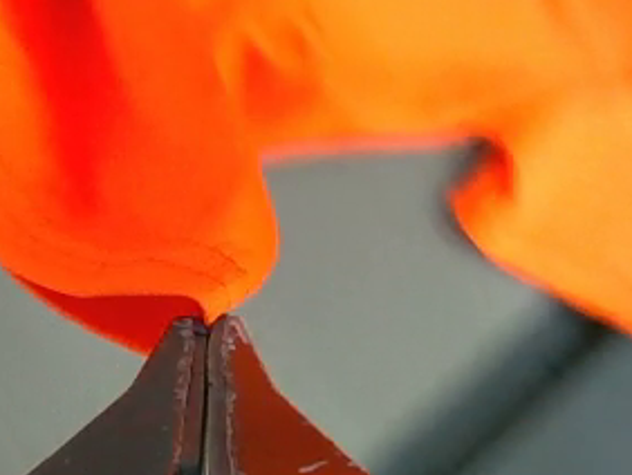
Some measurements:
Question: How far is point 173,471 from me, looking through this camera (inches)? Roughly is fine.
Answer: ~3 inches

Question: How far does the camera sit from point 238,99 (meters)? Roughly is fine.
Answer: ~0.35 meters

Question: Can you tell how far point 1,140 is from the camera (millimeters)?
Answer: ~263 millimeters

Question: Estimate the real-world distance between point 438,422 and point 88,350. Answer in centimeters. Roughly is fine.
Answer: ~16 centimeters

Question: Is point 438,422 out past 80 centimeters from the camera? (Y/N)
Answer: N

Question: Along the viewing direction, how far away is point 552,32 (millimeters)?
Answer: ~412 millimeters

